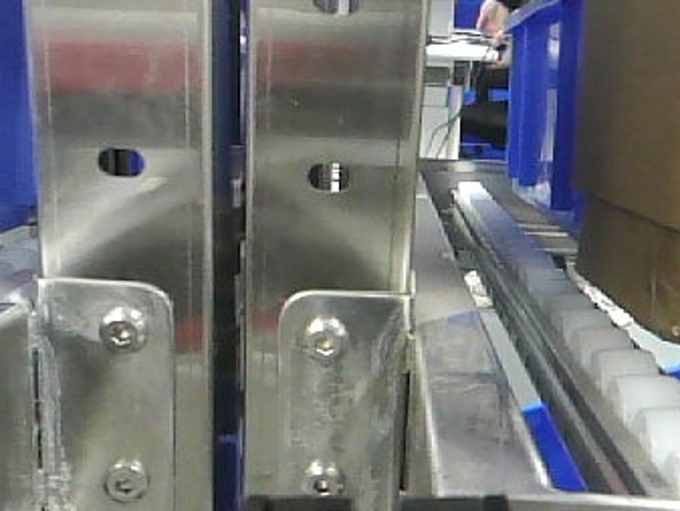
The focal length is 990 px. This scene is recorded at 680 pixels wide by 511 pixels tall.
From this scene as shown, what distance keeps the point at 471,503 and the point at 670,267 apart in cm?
31.3

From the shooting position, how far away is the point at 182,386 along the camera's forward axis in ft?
0.938

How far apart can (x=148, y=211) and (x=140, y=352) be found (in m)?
0.040

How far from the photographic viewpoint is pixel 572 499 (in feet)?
0.423

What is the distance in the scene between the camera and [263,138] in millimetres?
270

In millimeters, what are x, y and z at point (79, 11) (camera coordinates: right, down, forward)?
(-66, -62, 257)

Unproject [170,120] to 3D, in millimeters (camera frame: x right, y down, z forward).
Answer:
(-45, -36, 266)

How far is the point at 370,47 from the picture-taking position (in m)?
0.261

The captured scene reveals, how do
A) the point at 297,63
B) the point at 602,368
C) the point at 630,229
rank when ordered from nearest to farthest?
the point at 297,63, the point at 602,368, the point at 630,229

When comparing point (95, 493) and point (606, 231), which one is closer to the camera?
point (95, 493)

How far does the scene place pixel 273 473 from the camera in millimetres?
294

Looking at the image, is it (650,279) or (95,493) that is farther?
(650,279)

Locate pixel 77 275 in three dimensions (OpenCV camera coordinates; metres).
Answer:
(-0.072, 0.006, 0.277)

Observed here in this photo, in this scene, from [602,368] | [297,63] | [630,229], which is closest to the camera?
[297,63]

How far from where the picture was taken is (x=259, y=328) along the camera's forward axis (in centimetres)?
28.5

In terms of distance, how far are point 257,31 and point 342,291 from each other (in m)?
0.074

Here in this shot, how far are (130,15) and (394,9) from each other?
0.067 m

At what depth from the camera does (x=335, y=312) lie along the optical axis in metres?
0.277

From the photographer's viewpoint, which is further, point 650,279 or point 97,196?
point 650,279

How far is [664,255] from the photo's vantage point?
0.399 meters

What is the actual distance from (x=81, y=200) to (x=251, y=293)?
5.3cm

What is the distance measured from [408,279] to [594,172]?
0.809 ft

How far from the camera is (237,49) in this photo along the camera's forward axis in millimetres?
283
